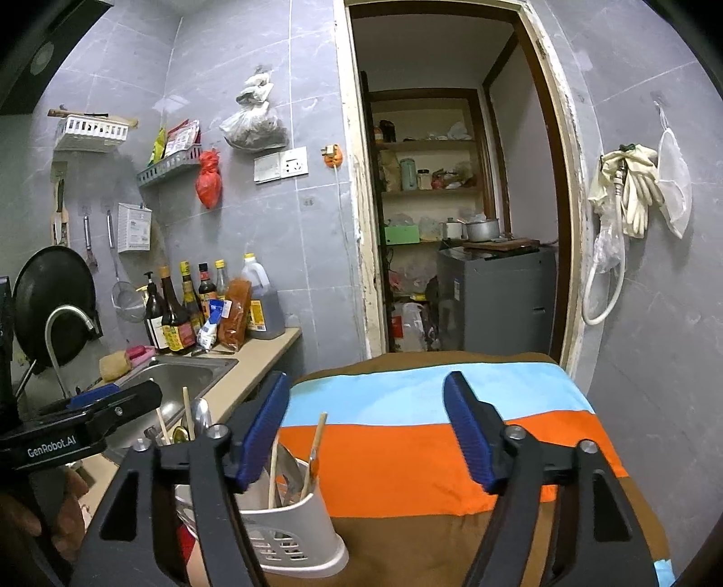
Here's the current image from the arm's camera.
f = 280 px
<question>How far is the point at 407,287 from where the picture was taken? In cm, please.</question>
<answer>In camera coordinates, the point at 407,287 has a depth of 201.1cm.</answer>
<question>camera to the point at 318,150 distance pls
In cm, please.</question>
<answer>In camera coordinates, the point at 318,150 has a depth of 70.6cm.</answer>
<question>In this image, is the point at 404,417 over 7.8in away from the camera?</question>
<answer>yes</answer>
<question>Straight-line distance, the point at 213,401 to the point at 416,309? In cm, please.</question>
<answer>The actual distance between the point at 213,401 and the point at 416,309 is close to 148.7cm.</answer>
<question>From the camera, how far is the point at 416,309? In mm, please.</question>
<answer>The distance between the lens and the point at 416,309 is 1803mm.</answer>
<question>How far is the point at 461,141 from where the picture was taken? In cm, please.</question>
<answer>Along the camera's viewing axis, the point at 461,141 is 171.1cm out.</answer>
